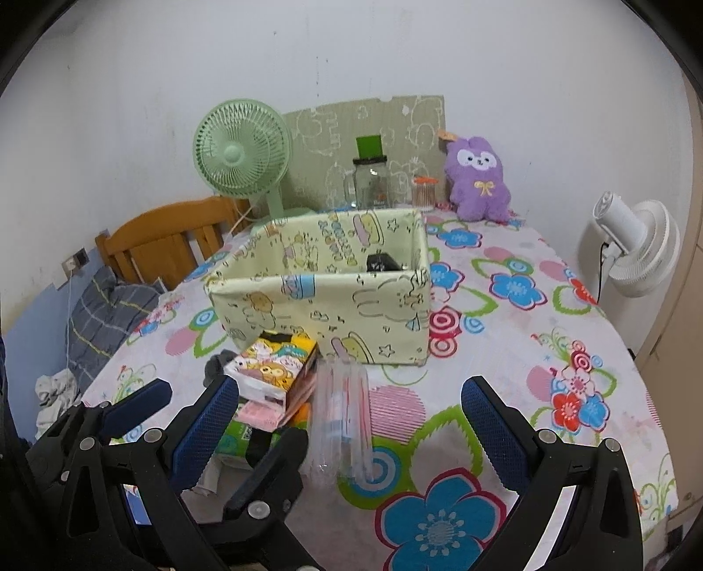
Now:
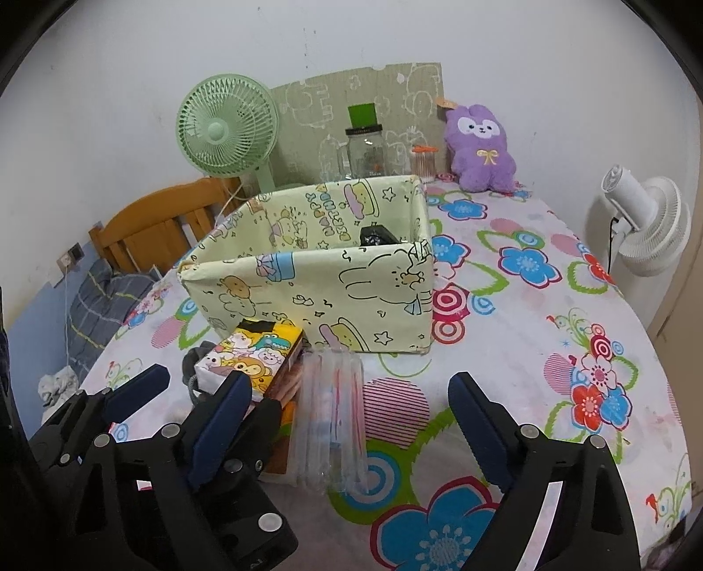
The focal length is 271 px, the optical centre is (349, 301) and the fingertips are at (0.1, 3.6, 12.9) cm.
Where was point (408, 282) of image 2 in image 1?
[410, 303]
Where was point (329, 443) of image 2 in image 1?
[341, 437]
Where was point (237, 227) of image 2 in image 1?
[255, 248]
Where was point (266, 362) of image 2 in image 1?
[287, 366]
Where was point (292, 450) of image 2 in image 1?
[308, 444]
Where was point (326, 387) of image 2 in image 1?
[337, 391]
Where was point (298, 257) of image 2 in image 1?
[318, 278]
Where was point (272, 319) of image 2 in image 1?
[290, 332]
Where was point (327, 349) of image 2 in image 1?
[337, 359]
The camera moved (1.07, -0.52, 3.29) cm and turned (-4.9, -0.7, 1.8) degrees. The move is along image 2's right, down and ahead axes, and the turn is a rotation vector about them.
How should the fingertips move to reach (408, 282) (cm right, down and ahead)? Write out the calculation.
Same point in image 1: (410, 303)
Lens distortion: small
With the camera's turn undone = (410, 303) rotated by (4.9, 0.7, -1.8) degrees = (413, 278)
Shift in x = 413 - 408 = 5 px, too small to triangulate
Depth ≈ 15.9 cm
Right of the camera = (x - centre x) · depth / focal length = (408 - 349) · 15.9 / 271 = 3.5 cm
Down from the camera = (y - centre y) · depth / focal length = (282 - 301) · 15.9 / 271 = -1.1 cm
From the fingertips = (right, down, depth) - fingertips = (3.5, -1.1, 15.9) - (0.1, 3.6, 12.9) = (3.4, -4.7, 3.0) cm
Between the fingers? no
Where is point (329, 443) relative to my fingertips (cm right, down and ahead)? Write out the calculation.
Same point in image 1: (341, 437)
Lens distortion: noticeable, but triangulation still works here
With the camera's turn undone = (341, 437) rotated by (4.9, 0.7, -1.8) degrees = (348, 409)
Shift in y = 409 - 443 = -34 px
Pixels from centre = 409 - 301 = 108 px
Depth = (focal length · move down - pixels from centre · move ahead) / shift = (271 · (-0.52) - 108 · 3.29) / (-34) = (-140.92 - 355.32) / (-34) = -496.24 / (-34) = 14.6 cm
Right of the camera ≈ -1.2 cm
Down from the camera ≈ 8.5 cm
From the fingertips = (right, down, depth) - fingertips = (-1.2, 8.5, 14.6) - (0.1, 3.6, 12.9) = (-1.3, 4.9, 1.7) cm
Between the fingers? no
